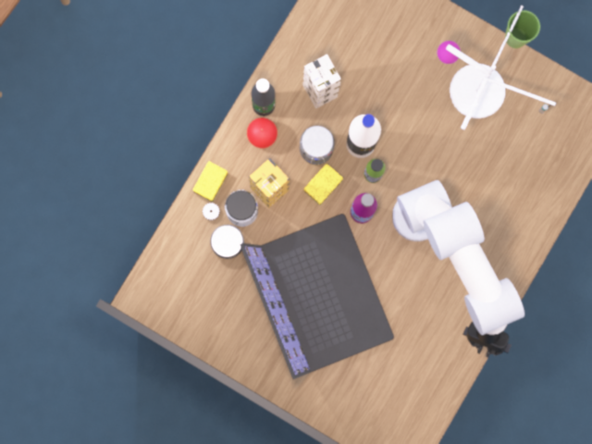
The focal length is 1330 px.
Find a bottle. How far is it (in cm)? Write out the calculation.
Pixel: (363, 136)
Endpoints: (348, 131), (376, 140)
Size in the image = sqrt((376 - 348)^2 + (140 - 131)^2) = 29 px
Actual size: about 7.2 cm
Distance from the camera = focal length * actual size / size in the image = 1330 * 7.2 / 29 = 330.2 cm
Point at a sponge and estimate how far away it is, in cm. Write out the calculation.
Pixel: (210, 181)
Endpoints: (202, 196), (218, 166)
Size in the image = sqrt((218 - 202)^2 + (196 - 166)^2) = 34 px
Actual size: about 8.7 cm
Distance from the camera = focal length * actual size / size in the image = 1330 * 8.7 / 34 = 340.3 cm
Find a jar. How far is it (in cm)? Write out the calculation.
Pixel: (241, 208)
Endpoints: (241, 190), (241, 226)
Size in the image = 226 - 190 = 36 px
Actual size: about 9.1 cm
Distance from the camera = focal length * actual size / size in the image = 1330 * 9.1 / 36 = 336.2 cm
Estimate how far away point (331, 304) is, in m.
3.368
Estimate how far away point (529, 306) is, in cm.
425.2
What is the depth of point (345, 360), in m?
3.364
